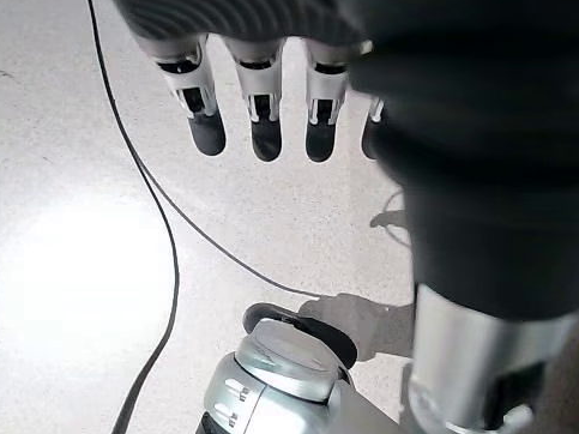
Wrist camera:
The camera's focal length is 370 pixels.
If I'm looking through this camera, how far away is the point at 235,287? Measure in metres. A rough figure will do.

0.60 m

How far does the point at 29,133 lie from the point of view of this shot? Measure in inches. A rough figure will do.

25 in

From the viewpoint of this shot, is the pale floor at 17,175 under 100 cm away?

yes

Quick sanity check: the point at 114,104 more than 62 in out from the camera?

no

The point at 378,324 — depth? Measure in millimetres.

607 mm

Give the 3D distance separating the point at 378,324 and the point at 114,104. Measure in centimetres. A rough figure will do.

58 cm

